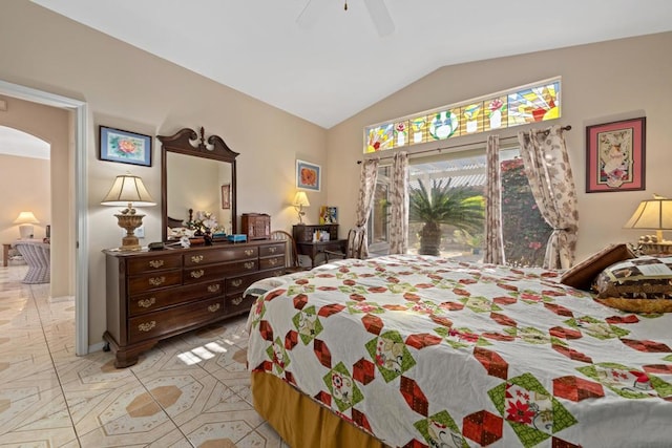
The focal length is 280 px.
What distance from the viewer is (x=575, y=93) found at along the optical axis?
2.75 metres

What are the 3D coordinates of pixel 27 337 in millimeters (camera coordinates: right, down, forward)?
(-2963, 1090, 2648)

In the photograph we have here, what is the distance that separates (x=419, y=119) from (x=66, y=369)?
4.52 m

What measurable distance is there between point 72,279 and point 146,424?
11.0 feet

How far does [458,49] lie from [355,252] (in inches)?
113

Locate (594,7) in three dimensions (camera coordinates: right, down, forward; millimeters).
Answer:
(2087, -1744, 2221)

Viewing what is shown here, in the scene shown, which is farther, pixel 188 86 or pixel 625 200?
pixel 188 86

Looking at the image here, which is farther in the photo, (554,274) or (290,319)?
(554,274)

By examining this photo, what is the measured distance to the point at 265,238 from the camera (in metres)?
3.63

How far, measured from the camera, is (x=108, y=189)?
249 centimetres

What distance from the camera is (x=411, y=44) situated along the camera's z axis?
297 centimetres

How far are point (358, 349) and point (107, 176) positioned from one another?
107 inches

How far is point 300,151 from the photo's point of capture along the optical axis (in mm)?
4301

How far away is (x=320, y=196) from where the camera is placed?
15.3ft

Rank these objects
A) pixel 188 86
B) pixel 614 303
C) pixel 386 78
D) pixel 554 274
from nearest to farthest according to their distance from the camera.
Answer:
pixel 614 303
pixel 554 274
pixel 188 86
pixel 386 78

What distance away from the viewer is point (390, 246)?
158 inches

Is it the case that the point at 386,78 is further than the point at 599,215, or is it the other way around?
the point at 386,78

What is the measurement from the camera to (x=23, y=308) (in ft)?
11.2

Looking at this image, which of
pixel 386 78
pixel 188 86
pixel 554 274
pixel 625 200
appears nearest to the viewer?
pixel 554 274

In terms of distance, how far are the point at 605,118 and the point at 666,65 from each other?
0.52 m

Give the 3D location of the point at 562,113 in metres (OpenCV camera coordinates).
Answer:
(2.32, -1.13, 2.83)

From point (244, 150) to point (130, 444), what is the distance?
9.76 feet

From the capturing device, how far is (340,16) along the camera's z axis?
2.48 m
